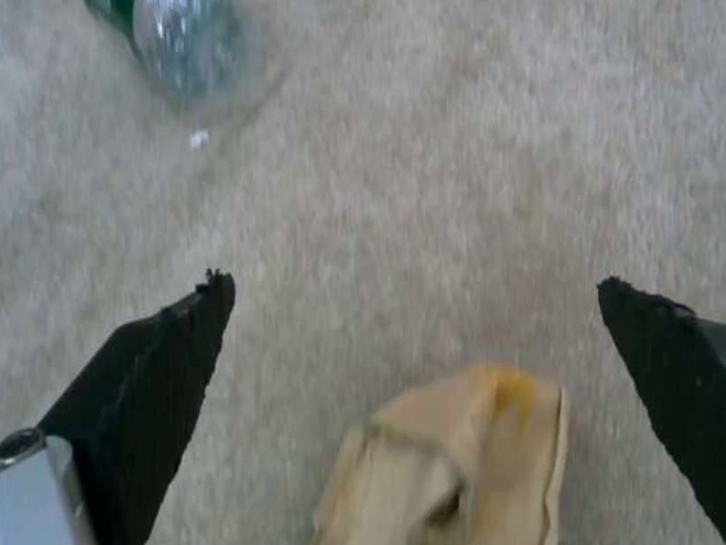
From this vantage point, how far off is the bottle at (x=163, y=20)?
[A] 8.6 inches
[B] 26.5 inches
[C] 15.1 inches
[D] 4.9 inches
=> A
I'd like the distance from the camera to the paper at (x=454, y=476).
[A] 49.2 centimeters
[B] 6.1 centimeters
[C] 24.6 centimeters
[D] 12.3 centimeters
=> D
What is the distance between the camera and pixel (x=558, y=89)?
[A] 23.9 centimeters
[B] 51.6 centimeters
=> A
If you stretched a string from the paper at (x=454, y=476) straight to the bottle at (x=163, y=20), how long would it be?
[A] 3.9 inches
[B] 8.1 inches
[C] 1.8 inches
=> B
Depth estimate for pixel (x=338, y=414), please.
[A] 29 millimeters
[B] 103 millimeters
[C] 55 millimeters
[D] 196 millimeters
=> D
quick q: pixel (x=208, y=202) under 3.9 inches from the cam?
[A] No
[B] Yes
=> A
